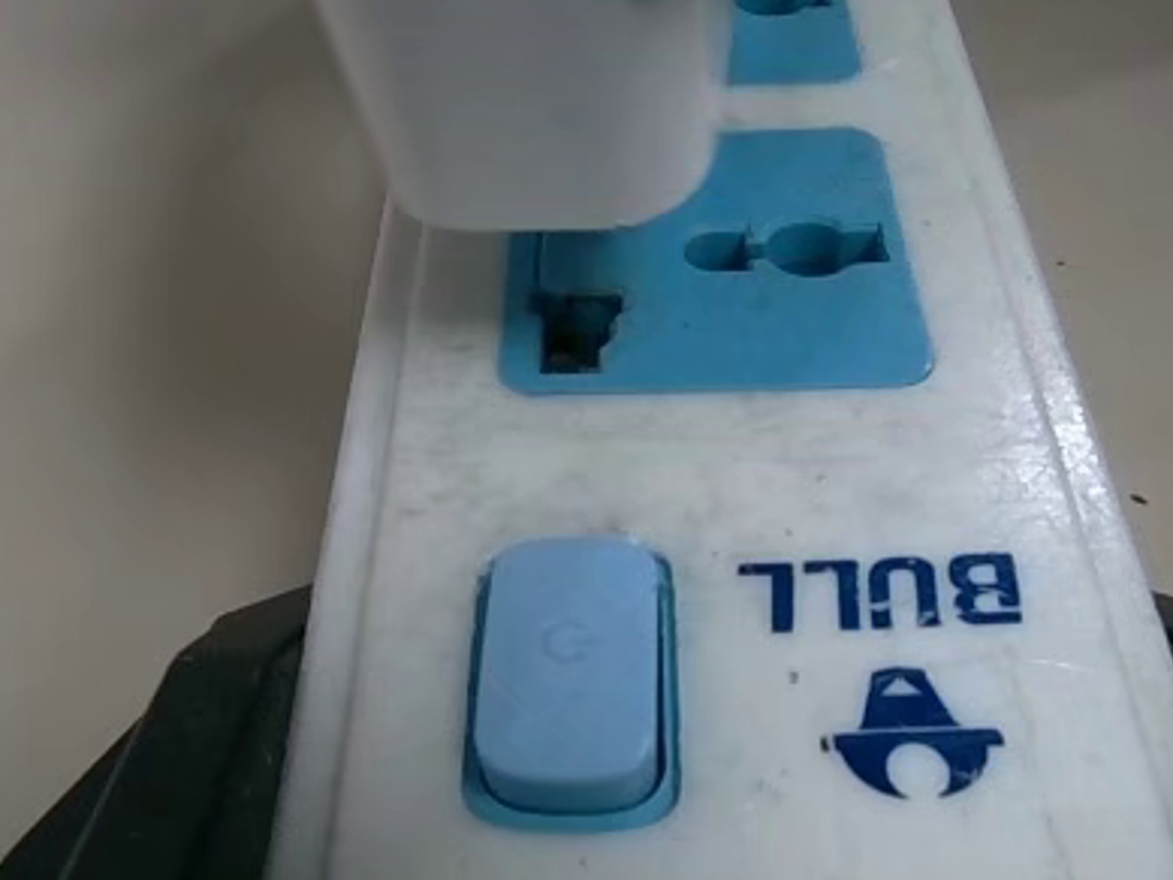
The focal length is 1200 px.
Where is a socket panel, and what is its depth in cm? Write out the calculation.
Pixel: (725, 299)
Endpoints: (507, 271), (904, 256)
Size in pixels = √((904 − 507)² + (271 − 256)²) = 397 px
Physical size ≈ 3.2 cm
Distance from the camera = focal length × physical size ÷ size in pixels = 1200 × 3.2 ÷ 397 = 9.7 cm
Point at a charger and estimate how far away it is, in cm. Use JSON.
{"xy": [502, 1], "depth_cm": 6.6}
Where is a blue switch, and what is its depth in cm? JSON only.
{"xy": [568, 679], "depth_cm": 7.1}
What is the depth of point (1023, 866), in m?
0.066
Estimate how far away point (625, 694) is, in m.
0.070
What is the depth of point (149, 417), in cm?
13.4
